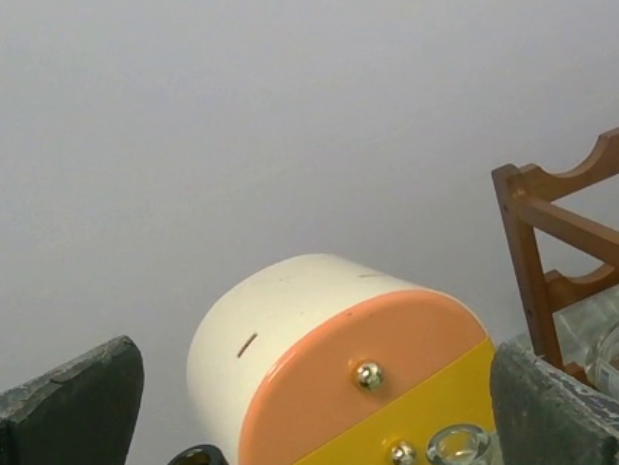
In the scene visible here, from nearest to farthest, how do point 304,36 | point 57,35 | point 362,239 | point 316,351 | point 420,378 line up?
point 316,351 < point 420,378 < point 57,35 < point 304,36 < point 362,239

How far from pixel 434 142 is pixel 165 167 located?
0.29m

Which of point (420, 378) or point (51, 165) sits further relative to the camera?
point (51, 165)

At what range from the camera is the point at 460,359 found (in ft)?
1.54

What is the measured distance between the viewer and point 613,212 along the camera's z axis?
2.509ft

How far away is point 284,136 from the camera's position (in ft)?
2.15

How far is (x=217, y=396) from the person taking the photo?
0.47 meters

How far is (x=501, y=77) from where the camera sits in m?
0.69

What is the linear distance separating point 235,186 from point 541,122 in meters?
0.36

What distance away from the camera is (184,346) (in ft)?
2.22

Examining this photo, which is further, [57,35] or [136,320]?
[136,320]

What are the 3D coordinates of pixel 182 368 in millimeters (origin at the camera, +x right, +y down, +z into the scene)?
(-138, 150, 683)

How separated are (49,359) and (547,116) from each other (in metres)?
0.61

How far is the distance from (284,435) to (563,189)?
1.075ft

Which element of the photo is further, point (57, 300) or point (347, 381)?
point (57, 300)

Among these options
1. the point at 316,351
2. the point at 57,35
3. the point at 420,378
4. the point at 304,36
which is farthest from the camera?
the point at 304,36

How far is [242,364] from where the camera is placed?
453 millimetres

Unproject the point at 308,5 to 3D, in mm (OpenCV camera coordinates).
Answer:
(0, -222, 631)

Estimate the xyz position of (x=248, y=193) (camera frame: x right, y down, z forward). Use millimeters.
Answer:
(-63, -40, 659)

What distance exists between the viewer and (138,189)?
0.63 m

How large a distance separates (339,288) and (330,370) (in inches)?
2.83

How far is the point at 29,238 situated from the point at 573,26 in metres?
0.62

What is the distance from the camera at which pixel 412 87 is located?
0.67 metres
